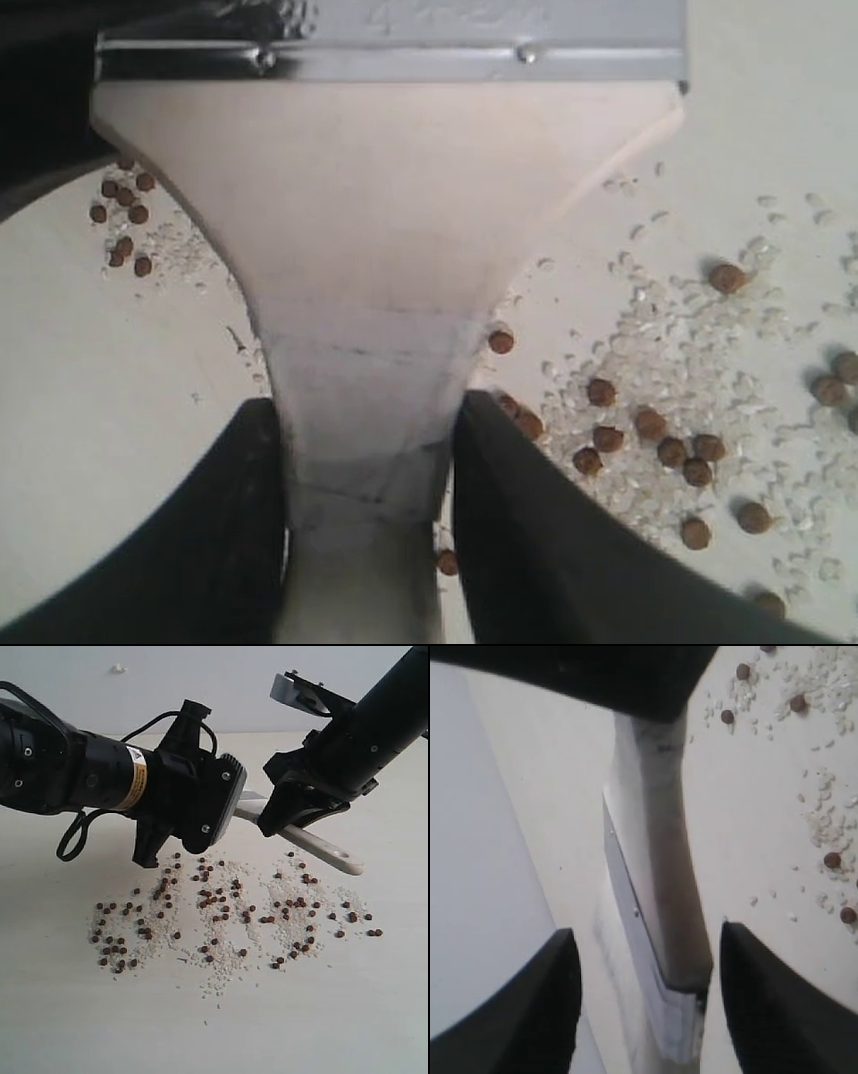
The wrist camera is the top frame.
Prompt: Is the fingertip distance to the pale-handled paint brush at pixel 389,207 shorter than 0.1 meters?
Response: yes

